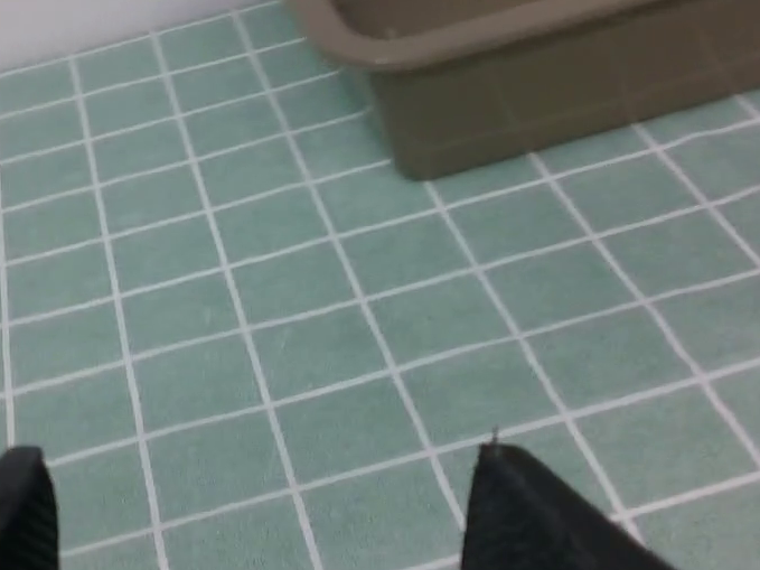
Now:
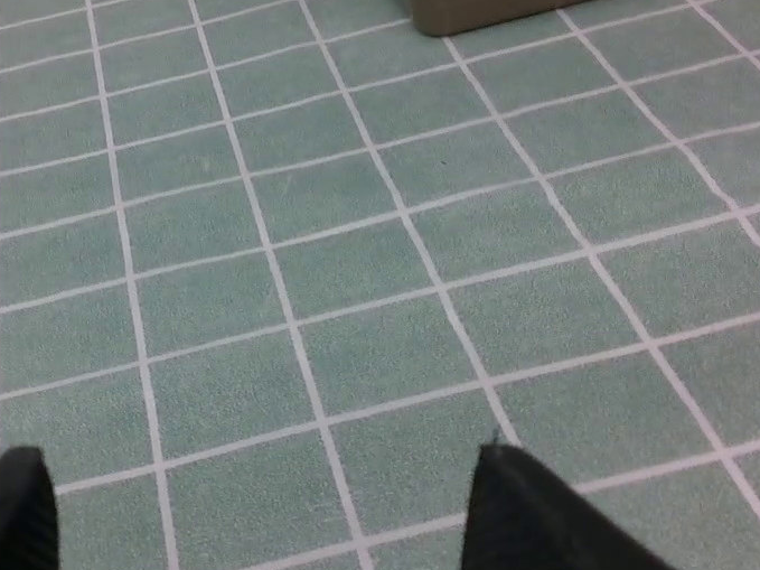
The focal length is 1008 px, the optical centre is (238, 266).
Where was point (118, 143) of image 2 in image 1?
[123, 290]
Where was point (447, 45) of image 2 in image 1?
[428, 189]
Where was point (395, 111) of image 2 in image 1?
[382, 259]
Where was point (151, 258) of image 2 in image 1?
[160, 417]
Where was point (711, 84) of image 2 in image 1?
[674, 237]
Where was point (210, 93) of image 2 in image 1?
[208, 236]
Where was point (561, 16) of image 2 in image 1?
[533, 160]
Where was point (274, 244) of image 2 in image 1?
[275, 404]
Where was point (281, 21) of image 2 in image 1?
[271, 158]
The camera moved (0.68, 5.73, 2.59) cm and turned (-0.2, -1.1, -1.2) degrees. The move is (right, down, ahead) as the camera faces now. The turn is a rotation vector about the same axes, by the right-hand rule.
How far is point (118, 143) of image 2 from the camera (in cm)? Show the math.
In image 1: (123, 290)
Lens distortion: small
With the camera's turn undone = (123, 290) rotated by (0.2, 1.1, 1.2) degrees = (142, 284)
Parallax in y = 284 - 143 = 141 px
Pixels from centre = 284 - 266 = 18 px
Depth = (focal length * move down - pixels from centre * move ahead) / parallax = (1008 * 5.73 - 18 * 2.59) / 141 = (5775.84 - 46.62) / 141 = 5729.22 / 141 = 40.6 cm
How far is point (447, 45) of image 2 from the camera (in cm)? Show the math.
In image 1: (428, 189)
Lens distortion: small
With the camera's turn undone = (428, 189) rotated by (0.2, 1.1, 1.2) degrees = (450, 189)
Parallax in y = 189 - 45 = 144 px
Pixels from centre = 189 - 266 = -77 px
Depth = (focal length * move down - pixels from centre * move ahead) / parallax = (1008 * 5.73 - (-77) * 2.59) / 144 = (5775.84 - (-199.43)) / 144 = 5975.27 / 144 = 41.5 cm
